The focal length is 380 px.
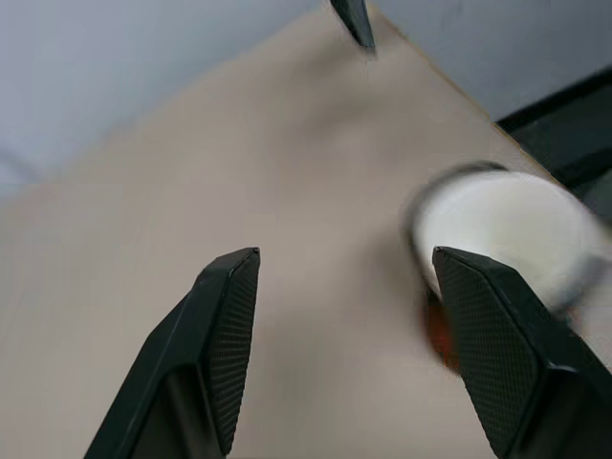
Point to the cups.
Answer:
(502, 225)

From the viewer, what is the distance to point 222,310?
6.8 cm

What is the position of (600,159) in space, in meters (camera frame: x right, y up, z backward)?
(0.671, 0.164, -0.849)

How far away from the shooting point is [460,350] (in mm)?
89

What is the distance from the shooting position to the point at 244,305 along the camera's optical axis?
8.3 cm

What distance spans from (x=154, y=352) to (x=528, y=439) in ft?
0.213

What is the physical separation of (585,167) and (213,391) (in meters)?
1.024

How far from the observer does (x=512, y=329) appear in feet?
0.209

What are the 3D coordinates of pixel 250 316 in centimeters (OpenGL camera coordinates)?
(-1.3, -2.0, -8.8)

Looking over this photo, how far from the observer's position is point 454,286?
92 mm

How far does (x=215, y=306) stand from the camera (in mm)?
68

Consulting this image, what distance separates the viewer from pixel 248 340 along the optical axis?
8.5 cm

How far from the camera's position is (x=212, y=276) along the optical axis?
7.6cm
